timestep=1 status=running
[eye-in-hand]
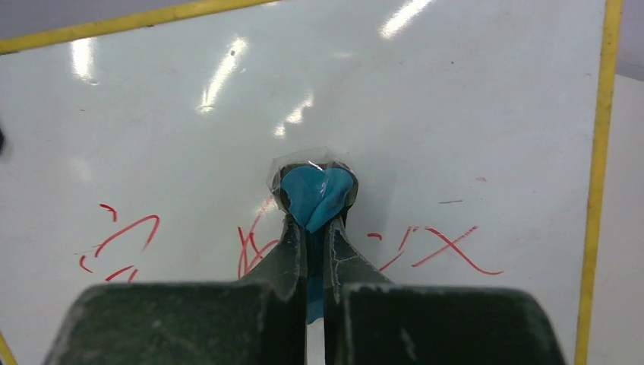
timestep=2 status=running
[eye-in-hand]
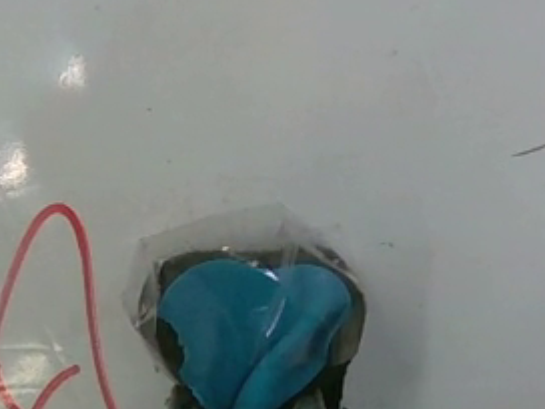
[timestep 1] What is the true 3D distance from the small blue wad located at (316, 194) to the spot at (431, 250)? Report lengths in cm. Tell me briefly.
Around 8.0 centimetres, point to point.

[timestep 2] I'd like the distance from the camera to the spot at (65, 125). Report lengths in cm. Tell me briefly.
The spot at (65, 125) sits about 13.5 centimetres away.

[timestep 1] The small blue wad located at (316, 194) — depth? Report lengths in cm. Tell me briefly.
12.4 centimetres.

